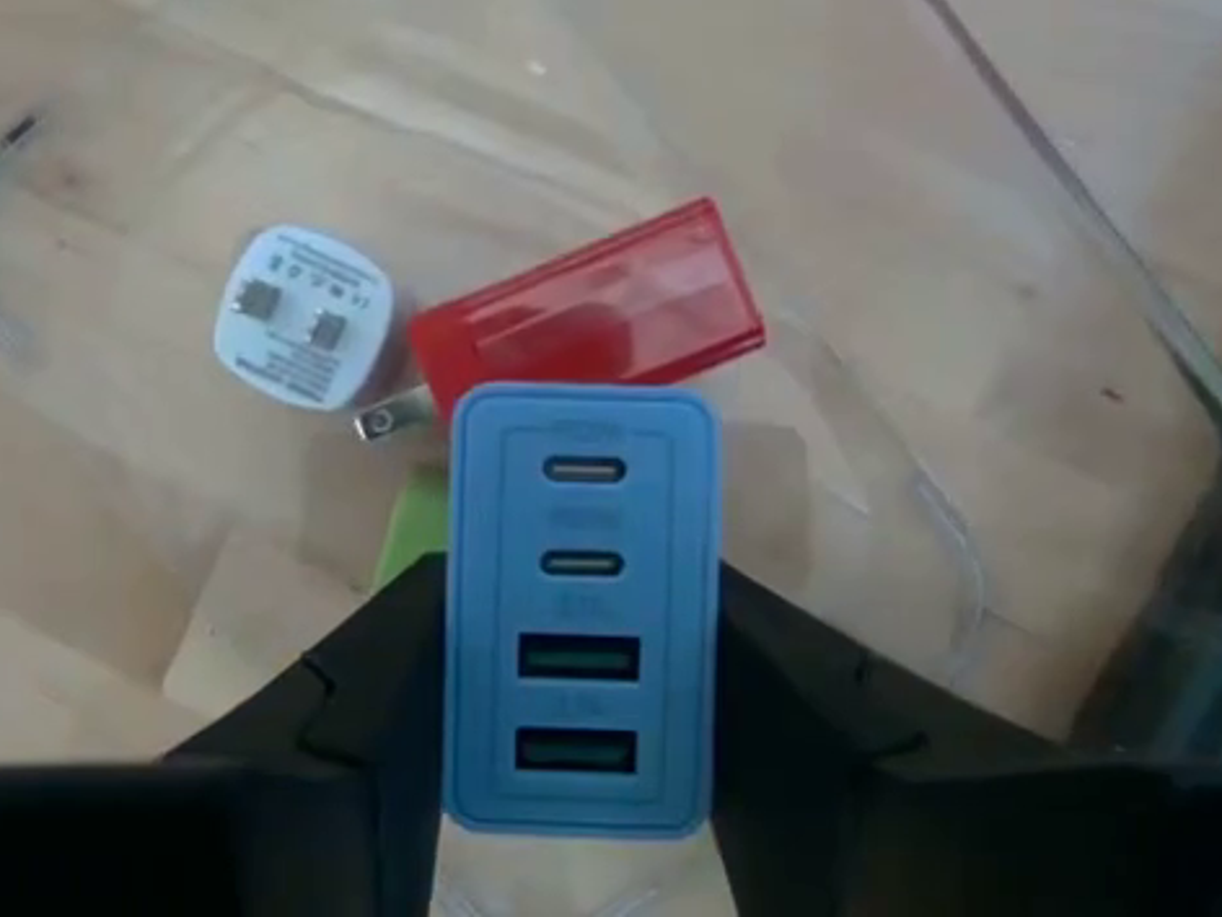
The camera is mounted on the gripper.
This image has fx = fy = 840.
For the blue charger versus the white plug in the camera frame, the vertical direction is down.
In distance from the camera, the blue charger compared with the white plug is closer.
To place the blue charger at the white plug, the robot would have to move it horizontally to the left in the image.
